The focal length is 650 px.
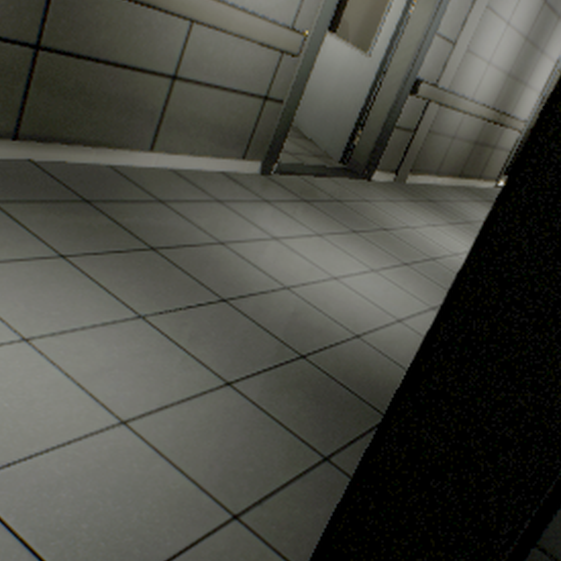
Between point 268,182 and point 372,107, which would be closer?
point 268,182

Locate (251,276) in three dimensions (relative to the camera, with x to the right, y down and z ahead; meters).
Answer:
(-0.12, -0.01, 3.65)

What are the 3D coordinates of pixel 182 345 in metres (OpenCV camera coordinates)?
(-0.37, 0.27, 2.79)

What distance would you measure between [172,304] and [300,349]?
0.60 metres

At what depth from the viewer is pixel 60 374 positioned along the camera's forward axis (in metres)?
2.38

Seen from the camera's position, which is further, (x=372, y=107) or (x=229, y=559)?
(x=372, y=107)

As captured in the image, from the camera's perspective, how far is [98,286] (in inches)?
118

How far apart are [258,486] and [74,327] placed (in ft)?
3.18

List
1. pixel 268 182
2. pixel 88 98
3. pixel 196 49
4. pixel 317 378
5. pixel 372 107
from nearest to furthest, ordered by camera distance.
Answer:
1. pixel 317 378
2. pixel 88 98
3. pixel 196 49
4. pixel 268 182
5. pixel 372 107

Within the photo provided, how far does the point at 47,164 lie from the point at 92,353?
1835 millimetres

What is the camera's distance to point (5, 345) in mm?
2430

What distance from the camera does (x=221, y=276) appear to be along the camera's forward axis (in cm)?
352

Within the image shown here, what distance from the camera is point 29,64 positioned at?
372 centimetres

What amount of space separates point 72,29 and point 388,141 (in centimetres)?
382

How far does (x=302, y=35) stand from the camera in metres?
4.98

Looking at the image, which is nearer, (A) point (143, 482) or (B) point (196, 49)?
(A) point (143, 482)

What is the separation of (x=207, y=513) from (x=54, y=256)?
1.54 meters

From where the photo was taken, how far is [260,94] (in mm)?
5075

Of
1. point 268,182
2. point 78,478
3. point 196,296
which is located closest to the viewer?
point 78,478

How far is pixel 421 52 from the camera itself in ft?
20.9

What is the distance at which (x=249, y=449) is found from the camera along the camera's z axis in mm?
2325

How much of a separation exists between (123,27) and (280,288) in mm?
1705

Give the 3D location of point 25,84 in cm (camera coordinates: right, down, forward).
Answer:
(-124, -99, 377)
